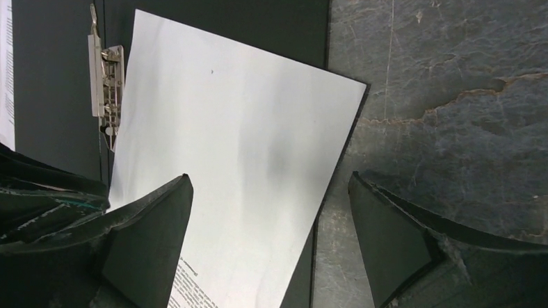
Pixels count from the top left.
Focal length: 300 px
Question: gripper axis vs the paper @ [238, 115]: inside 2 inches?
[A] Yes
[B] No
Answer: A

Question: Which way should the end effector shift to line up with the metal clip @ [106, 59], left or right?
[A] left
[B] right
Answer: A

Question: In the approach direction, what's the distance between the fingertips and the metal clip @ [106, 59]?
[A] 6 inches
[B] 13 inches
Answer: A

